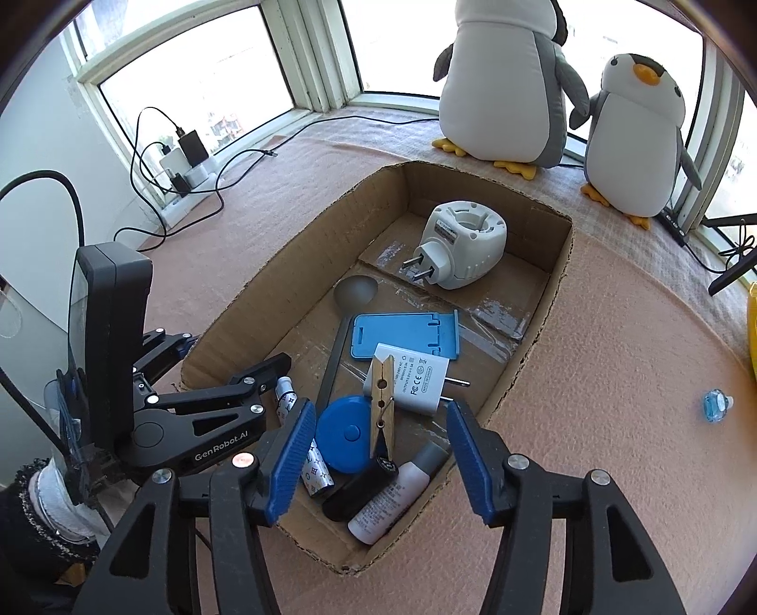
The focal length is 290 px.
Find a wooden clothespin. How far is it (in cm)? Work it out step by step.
Location: (382, 370)
Edge pixels: (381, 455), (383, 361)
Size in pixels = √((383 − 381)² + (455 − 361)²) = 94 px
Real size ≈ 5.3 cm
Depth = focal length × real size ÷ size in pixels = 290 × 5.3 ÷ 94 = 16.4 cm
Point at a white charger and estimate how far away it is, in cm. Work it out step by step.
Location: (419, 372)
Edge pixels: (412, 411), (425, 353)
Size in pixels = √((425 − 412)² + (411 − 353)²) = 59 px
Real size ≈ 3.6 cm
Depth = focal length × real size ÷ size in pixels = 290 × 3.6 ÷ 59 = 17.7 cm
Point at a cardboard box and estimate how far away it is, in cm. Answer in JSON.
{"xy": [372, 229], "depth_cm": 25.5}
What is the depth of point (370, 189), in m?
0.232
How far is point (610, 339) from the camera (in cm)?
18.4
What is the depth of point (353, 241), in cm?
24.6
